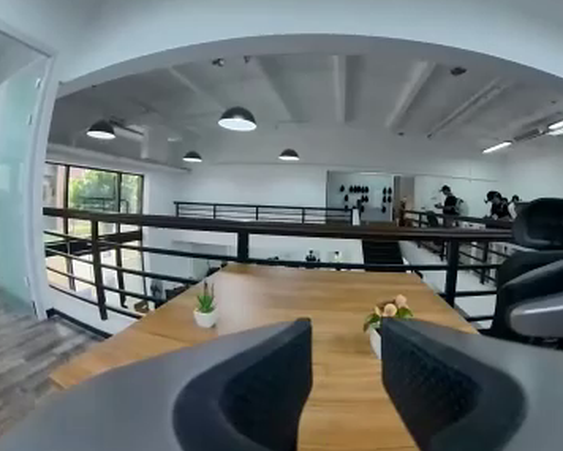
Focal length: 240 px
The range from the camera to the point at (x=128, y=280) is 509 cm.
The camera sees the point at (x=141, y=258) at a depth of 620 cm.
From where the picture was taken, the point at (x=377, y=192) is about 589 cm away.
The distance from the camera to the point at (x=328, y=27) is 116 cm.
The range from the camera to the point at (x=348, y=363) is 49 cm.
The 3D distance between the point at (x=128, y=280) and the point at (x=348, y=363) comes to 586 cm.
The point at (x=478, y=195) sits 486 cm from the camera.
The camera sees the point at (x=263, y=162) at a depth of 629 cm.
